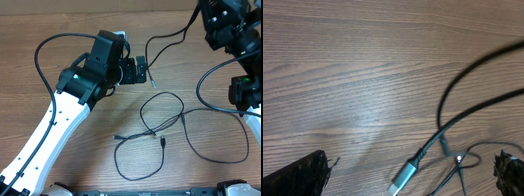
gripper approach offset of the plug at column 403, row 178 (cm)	16
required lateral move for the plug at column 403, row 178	left
